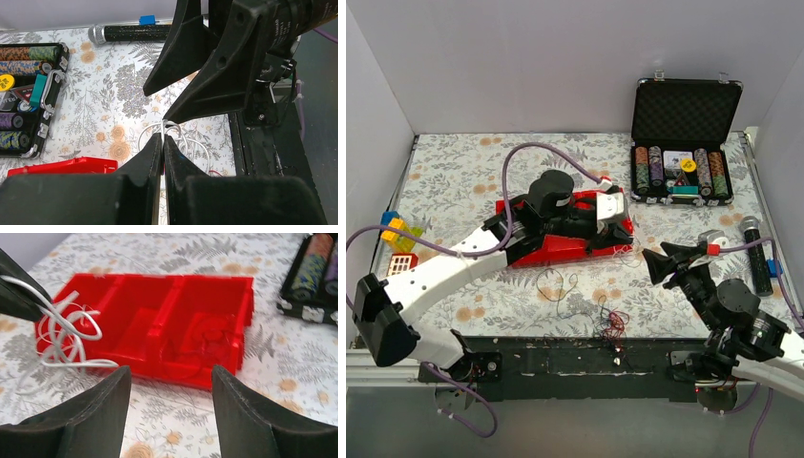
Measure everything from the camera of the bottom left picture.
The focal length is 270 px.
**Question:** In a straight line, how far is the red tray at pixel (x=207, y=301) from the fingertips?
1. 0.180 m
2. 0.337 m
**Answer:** 2. 0.337 m

